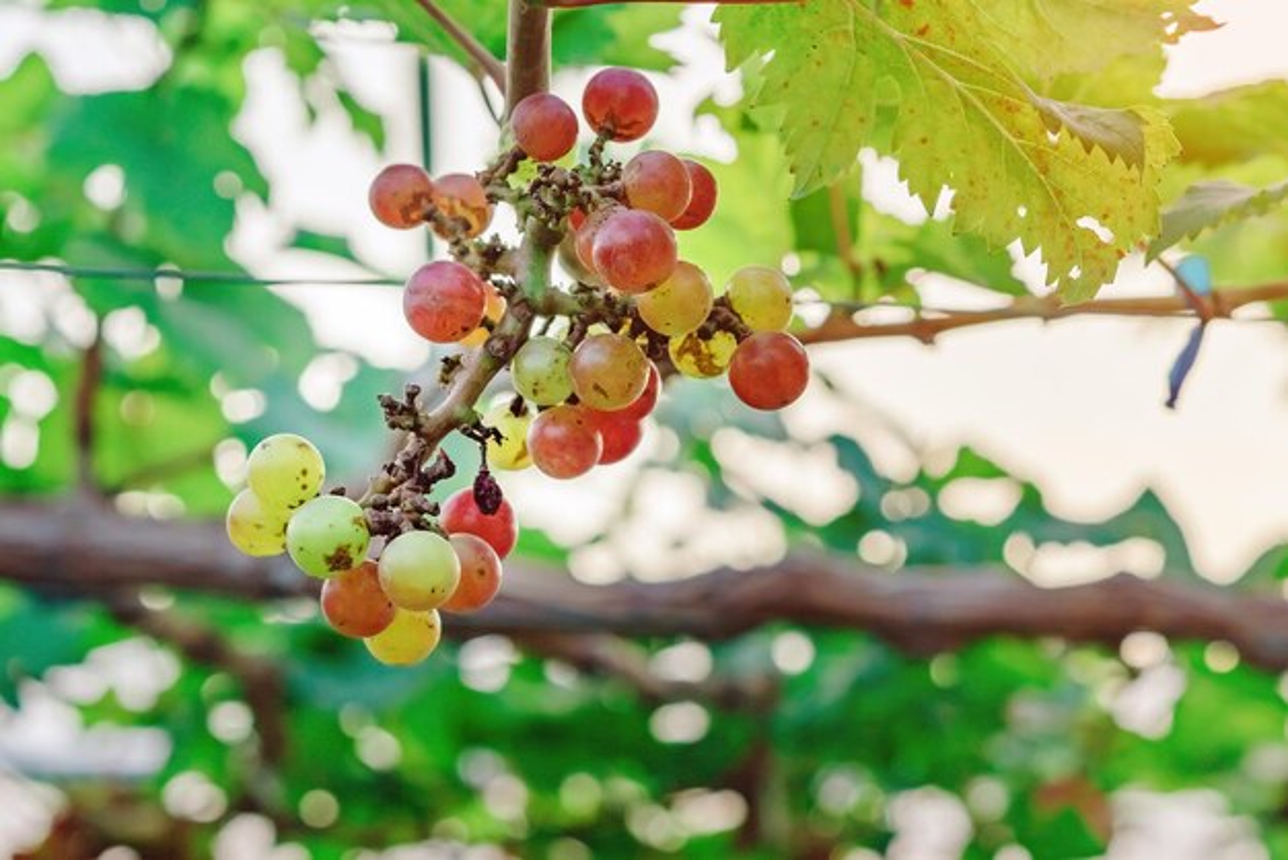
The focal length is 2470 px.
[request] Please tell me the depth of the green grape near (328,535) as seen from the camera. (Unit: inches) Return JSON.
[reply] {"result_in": 20.4}
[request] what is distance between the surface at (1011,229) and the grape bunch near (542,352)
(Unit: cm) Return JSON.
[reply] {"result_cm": 13.2}
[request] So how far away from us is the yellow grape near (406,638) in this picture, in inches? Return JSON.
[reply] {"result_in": 21.8}
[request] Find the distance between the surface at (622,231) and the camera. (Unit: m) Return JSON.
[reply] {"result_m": 0.536}
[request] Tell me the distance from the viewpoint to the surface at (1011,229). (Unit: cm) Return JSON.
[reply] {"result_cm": 60.6}
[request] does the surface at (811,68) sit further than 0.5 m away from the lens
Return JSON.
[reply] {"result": true}
